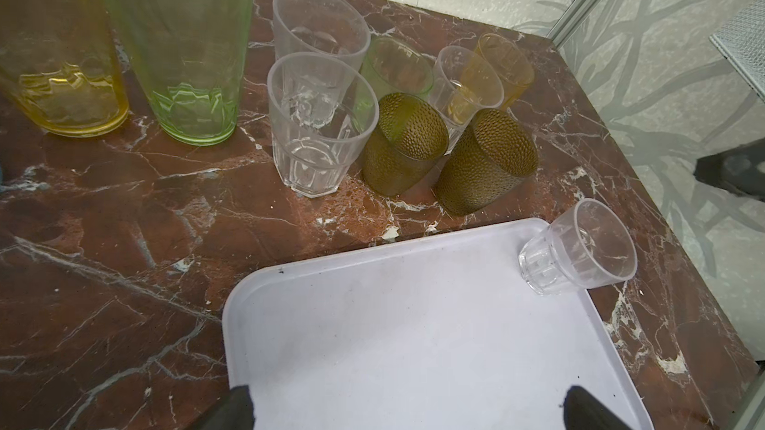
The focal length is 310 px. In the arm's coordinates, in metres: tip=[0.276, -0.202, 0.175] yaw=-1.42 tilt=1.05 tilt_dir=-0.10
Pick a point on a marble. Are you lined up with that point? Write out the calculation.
Marble: pixel (127, 224)
Going straight down, the gripper lands at: (316, 418)
Error right in the picture ≈ -0.153 m
Error up in the picture ≈ 0.115 m
Picture right, in the arm's axes = (cos(yaw), sin(yaw)) = (cos(-1.42), sin(-1.42)) = (0.150, -0.989)
Picture up, in the arm's axes = (-sin(yaw), cos(yaw)) = (0.989, 0.150)
Move = error right × picture right + error up × picture up = -0.153 × (0.150, -0.989) + 0.115 × (0.989, 0.150) = (0.091, 0.169) m
Target = tip + move = (0.276, -0.202) + (0.091, 0.169) = (0.367, -0.033) m
Distance to move = √(0.091² + 0.169²) = 0.192 m
Lined up (within 0.02 m)? 0.192 ≥ 0.02, so no
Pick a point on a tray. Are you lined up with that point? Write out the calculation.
Tray: pixel (408, 363)
Going straight down, the gripper lands at: (316, 418)
Error right in the picture ≈ 0.072 m
Error up in the picture ≈ 0.039 m
Picture right, in the arm's axes = (cos(yaw), sin(yaw)) = (cos(-1.42), sin(-1.42)) = (0.150, -0.989)
Picture up, in the arm's axes = (-sin(yaw), cos(yaw)) = (0.989, 0.150)
Move = error right × picture right + error up × picture up = 0.072 × (0.150, -0.989) + 0.039 × (0.989, 0.150) = (0.049, -0.065) m
Target = tip + move = (0.276, -0.202) + (0.049, -0.065) = (0.325, -0.267) m
Distance to move = √(0.049² + (-0.065)²) = 0.081 m
Lined up (within 0.02 m)? 0.081 ≥ 0.02, so no
